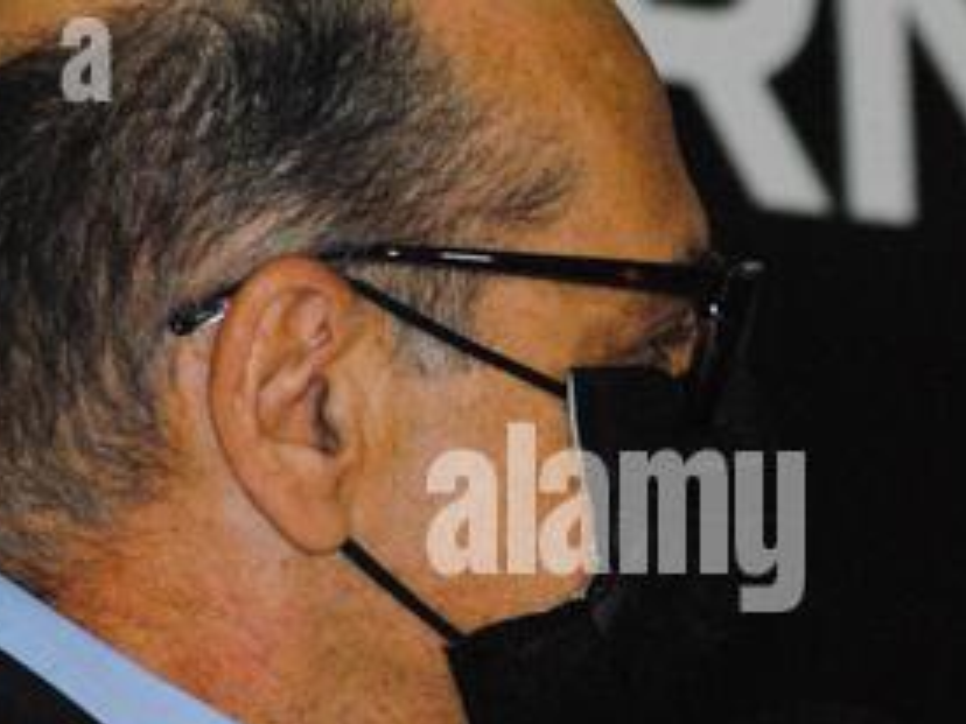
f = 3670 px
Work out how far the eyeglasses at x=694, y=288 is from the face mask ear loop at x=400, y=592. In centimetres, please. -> 10.6 cm
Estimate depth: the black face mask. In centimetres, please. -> 89.4 cm
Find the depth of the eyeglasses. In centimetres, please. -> 88.9 cm
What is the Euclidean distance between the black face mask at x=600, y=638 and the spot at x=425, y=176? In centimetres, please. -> 12.2 cm
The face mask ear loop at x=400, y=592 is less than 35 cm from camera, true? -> nope
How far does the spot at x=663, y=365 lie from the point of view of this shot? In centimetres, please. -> 89.6 cm
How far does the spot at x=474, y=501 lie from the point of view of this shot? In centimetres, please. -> 85.3 cm
